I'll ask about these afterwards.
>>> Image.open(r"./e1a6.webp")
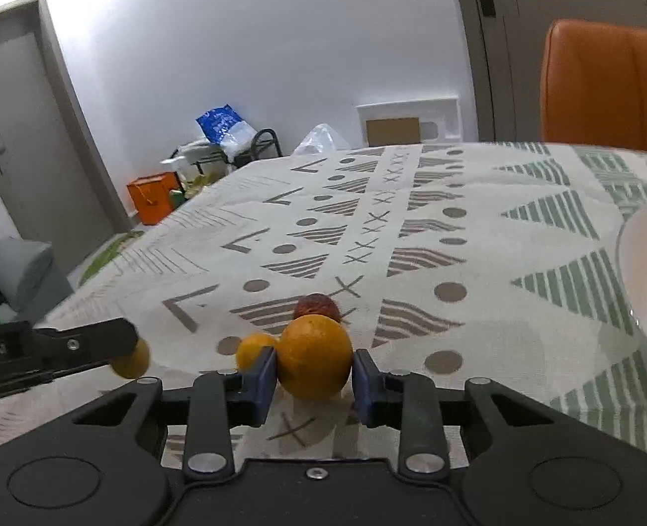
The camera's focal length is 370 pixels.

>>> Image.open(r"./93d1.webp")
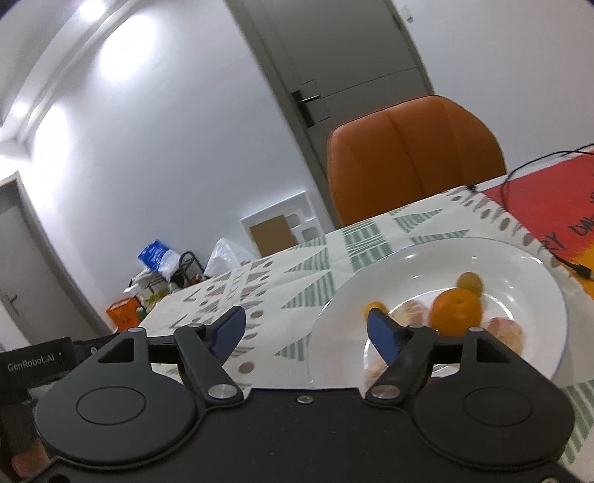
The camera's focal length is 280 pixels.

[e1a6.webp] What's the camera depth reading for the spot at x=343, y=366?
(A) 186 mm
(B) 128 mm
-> (B)
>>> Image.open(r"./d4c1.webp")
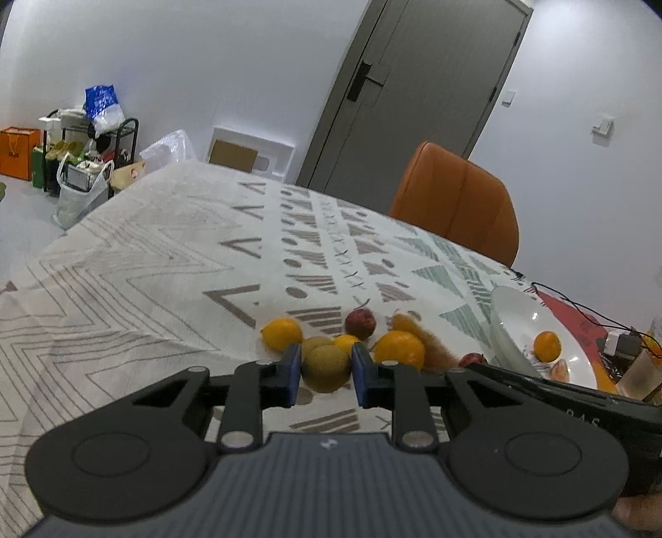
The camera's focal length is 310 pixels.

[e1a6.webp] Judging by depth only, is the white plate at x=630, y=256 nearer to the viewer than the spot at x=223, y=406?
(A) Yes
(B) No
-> (B)
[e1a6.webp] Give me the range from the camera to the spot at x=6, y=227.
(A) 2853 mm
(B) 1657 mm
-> (B)
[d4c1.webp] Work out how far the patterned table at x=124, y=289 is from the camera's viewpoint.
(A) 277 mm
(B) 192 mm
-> (B)
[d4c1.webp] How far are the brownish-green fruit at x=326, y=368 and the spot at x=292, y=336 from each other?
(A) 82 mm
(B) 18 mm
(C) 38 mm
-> (A)
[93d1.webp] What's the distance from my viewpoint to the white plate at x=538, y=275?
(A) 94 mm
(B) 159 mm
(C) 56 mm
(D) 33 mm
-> (B)
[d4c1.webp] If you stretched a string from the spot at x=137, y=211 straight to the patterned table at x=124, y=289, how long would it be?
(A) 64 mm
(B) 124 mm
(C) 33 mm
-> (B)
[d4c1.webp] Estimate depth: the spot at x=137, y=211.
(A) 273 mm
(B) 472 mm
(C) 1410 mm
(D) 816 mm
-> (A)
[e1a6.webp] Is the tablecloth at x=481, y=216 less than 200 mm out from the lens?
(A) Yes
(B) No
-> (B)
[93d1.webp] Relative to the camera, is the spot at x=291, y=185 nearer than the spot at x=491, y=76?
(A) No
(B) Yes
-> (A)
